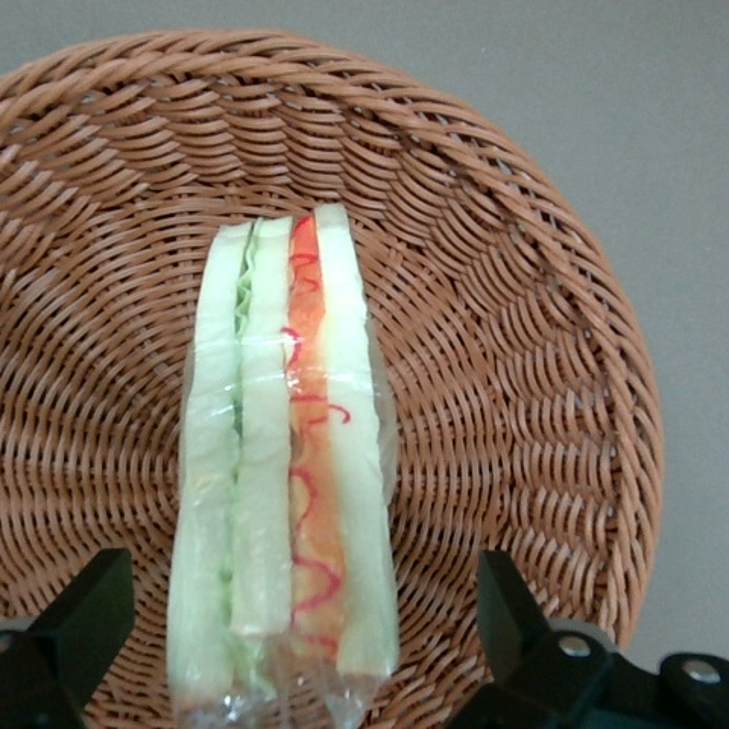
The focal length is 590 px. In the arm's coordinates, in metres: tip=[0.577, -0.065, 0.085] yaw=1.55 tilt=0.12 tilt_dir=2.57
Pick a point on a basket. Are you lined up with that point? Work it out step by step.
Basket: at (530, 350)
Spot straight below the gripper: (309, 560)
Offset right in the picture ≈ 0.083 m
Offset up in the picture ≈ 0.057 m
Picture right, in the arm's axes = (cos(yaw), sin(yaw)) = (cos(1.55), sin(1.55)) = (0.021, 1.000)
Picture up, in the arm's axes = (-sin(yaw), cos(yaw)) = (-1.000, 0.021)
Move = offset right * picture right + offset up * picture up = 0.083 * (0.021, 1.000) + 0.057 * (-1.000, 0.021) = (-0.055, 0.084) m
Goal = tip + move = (0.577, -0.065) + (-0.055, 0.084) = (0.522, 0.019) m
Distance to move = sqrt((-0.055)^2 + 0.084^2) = 0.100 m
Lined up (within 0.02 m)? 0.100 >= 0.02, so no
